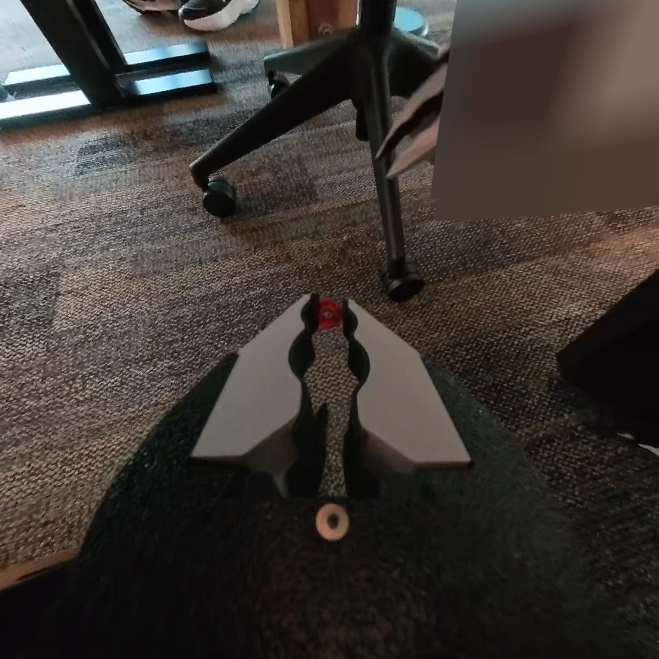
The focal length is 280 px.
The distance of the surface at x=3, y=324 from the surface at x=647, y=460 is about 95 cm.
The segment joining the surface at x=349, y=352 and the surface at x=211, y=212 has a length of 54 cm.
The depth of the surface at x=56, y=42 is 60 cm.
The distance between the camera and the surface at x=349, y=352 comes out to 11 cm.
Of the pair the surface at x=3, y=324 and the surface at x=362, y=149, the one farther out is the surface at x=362, y=149.
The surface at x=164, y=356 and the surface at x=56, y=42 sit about 77 cm from each other.
